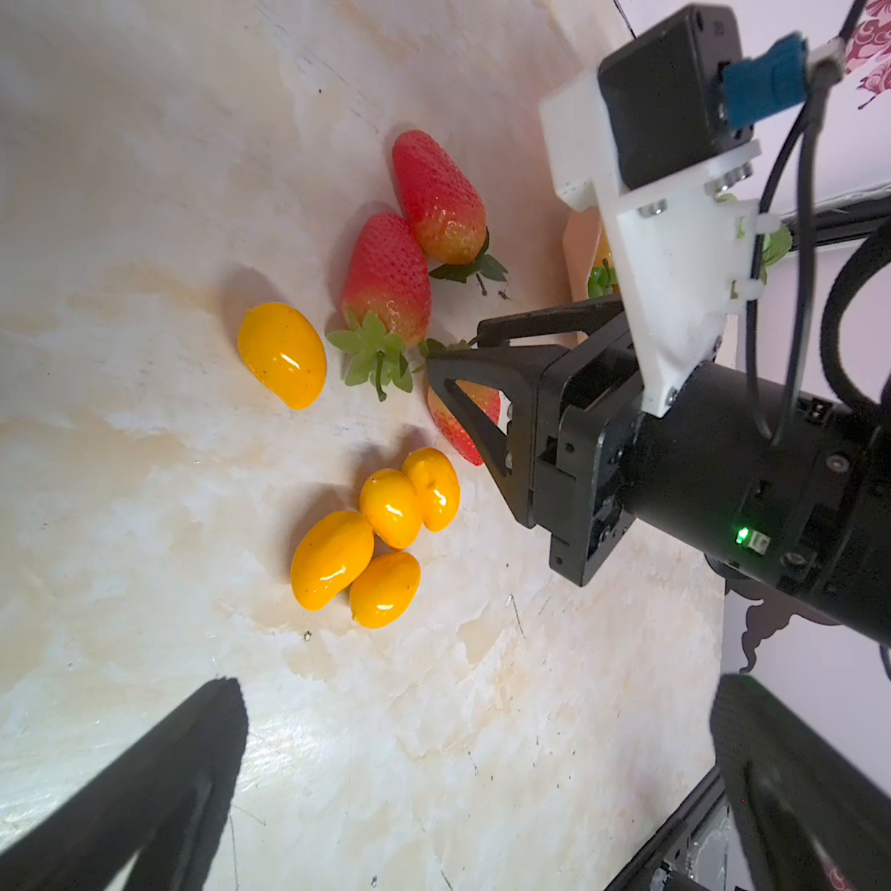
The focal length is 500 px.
> Estimate how much forward motion is left before the fingertips draw level with the strawberry near (385, 304). Answer in a sentence.
Along the tool axis, the strawberry near (385, 304) sits beyond the tool tip by 14.1 centimeters.
> Does the strawberry near (385, 304) sit on the left-hand side of the gripper in this picture?
yes
